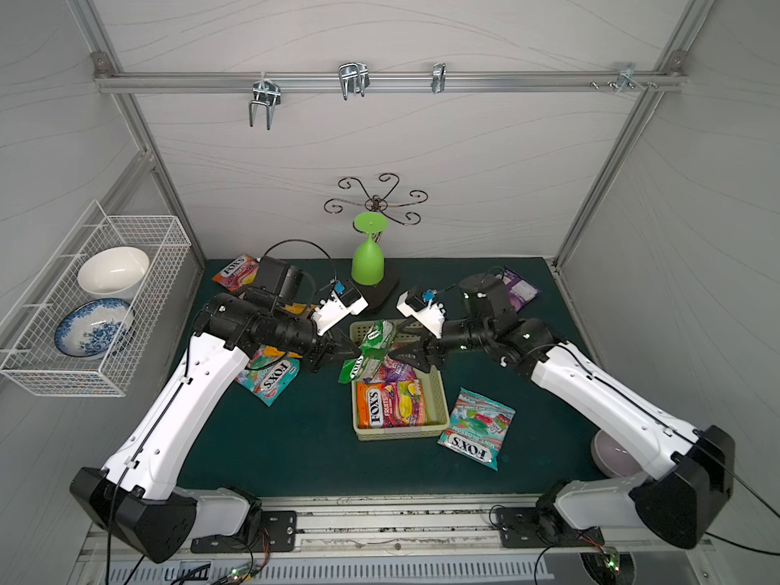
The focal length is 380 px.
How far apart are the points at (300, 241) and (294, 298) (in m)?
0.091
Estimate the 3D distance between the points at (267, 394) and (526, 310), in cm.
77.6
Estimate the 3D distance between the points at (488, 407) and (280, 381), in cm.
51.7
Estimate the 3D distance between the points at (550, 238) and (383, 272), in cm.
62.1
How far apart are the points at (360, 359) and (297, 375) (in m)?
0.356
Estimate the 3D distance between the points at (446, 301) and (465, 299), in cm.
4.3
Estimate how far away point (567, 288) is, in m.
1.255
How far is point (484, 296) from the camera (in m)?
0.566
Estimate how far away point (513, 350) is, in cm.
54.5
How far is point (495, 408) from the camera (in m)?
0.910
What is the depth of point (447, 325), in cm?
65.6
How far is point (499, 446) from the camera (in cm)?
84.6
